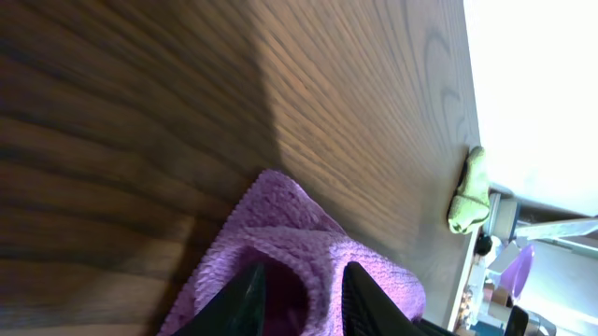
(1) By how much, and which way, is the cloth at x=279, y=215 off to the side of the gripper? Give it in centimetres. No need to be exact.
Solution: 1 cm to the left
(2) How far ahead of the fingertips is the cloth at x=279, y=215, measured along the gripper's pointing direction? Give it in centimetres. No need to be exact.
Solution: about 5 cm
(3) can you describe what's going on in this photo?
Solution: a crumpled purple cloth lies on a dark brown wood-grain surface, with the black gripper fingers right by it at the bottom of the view. off to the right, past the edge of the surface, there's a green item and a jumble of other things against a pale background. the whole view is tilted.
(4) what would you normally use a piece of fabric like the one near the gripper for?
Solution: wiping or drying things
